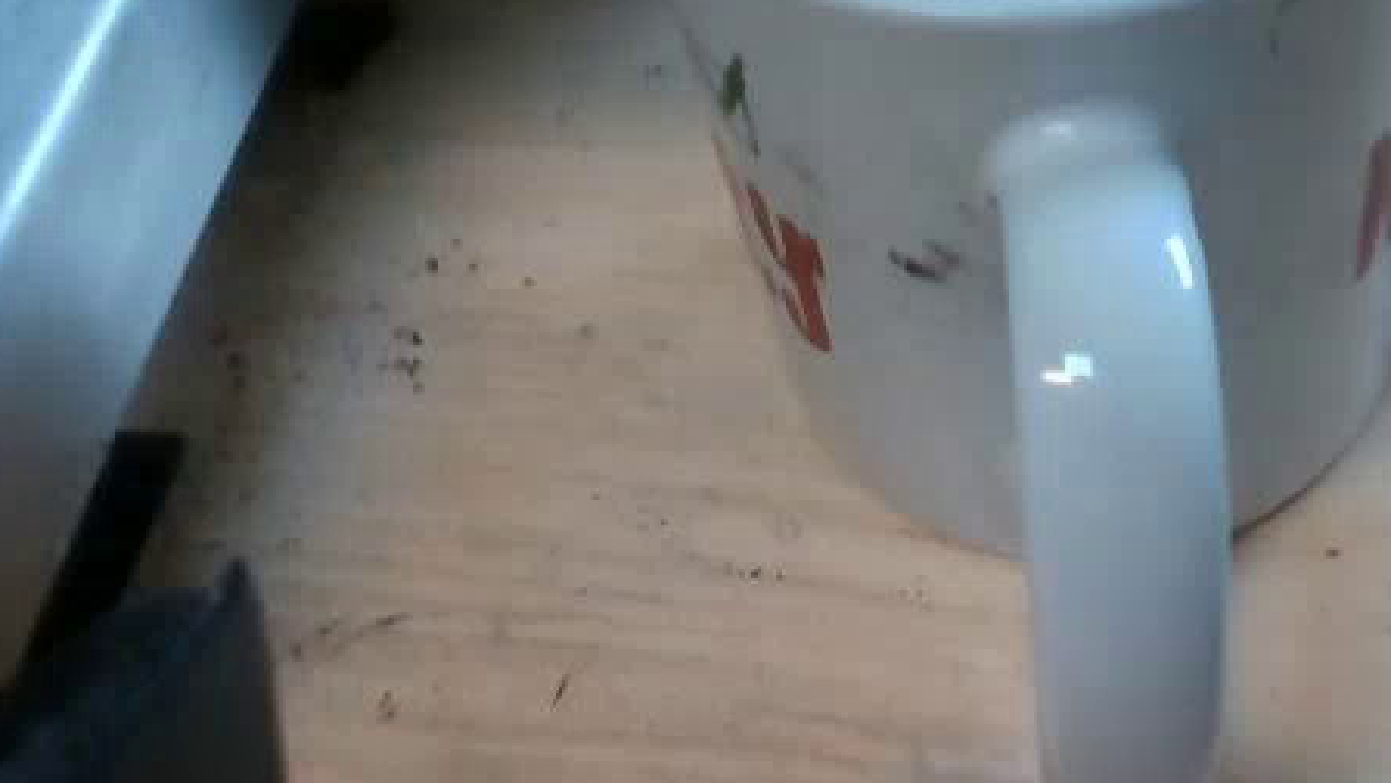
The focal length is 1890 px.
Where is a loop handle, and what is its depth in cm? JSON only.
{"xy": [1113, 489], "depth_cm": 15.6}
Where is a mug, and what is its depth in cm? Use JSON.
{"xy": [911, 147], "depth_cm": 17.6}
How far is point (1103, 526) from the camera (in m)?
0.16
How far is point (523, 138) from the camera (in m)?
0.29
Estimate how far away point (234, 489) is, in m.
0.26
